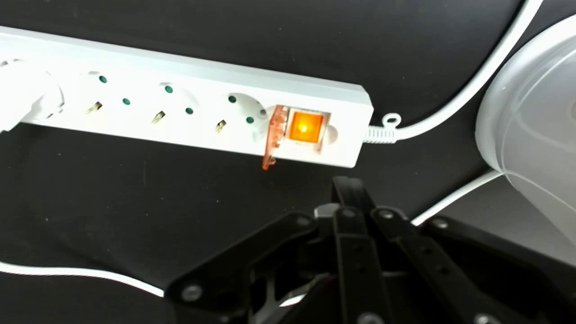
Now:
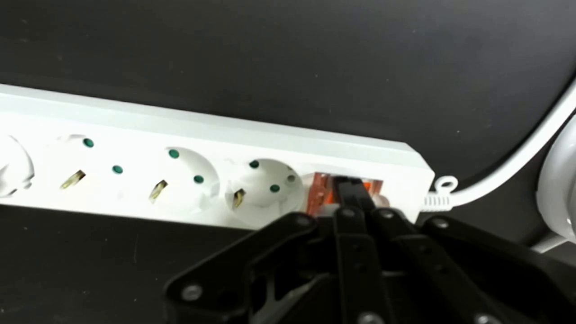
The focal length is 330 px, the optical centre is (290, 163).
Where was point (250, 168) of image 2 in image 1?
[229, 102]
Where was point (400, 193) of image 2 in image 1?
[346, 124]
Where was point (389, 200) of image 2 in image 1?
[337, 129]
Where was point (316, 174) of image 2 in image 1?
[277, 107]
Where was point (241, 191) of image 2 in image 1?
[223, 121]
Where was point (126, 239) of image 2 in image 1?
[137, 163]
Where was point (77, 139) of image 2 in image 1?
[94, 75]
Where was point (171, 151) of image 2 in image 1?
[166, 87]
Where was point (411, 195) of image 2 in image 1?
[356, 126]
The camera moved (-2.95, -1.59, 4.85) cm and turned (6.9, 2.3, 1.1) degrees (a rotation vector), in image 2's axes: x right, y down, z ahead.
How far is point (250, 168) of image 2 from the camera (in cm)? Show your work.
In image 1: (229, 102)
Lens distortion: small
Corrected for the turn = (229, 102) rotated by (-6.9, -2.3, -1.1) degrees = (215, 143)
Parallax in x = 215 − 250 = -35 px
Pixels from centre = 215 − 290 = -75 px
Depth = (focal length × move right − pixels from centre × move ahead) ÷ parallax = (330 × (-2.95) − (-75) × 4.85) ÷ (-35) = (-973.5 − (-363.75)) ÷ (-35) = -609.75 ÷ (-35) = 17.4 cm
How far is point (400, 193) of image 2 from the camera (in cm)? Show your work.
In image 1: (346, 124)
Lens distortion: small
Corrected for the turn = (346, 124) rotated by (-6.9, -2.3, -1.1) degrees = (332, 163)
Parallax in x = 332 − 400 = -68 px
Pixels from centre = 332 − 290 = 42 px
Depth = (focal length × move right − pixels from centre × move ahead) ÷ parallax = (330 × (-2.95) − 42 × 4.85) ÷ (-68) = (-973.5 − 203.7) ÷ (-68) = -1177.2 ÷ (-68) = 17.3 cm
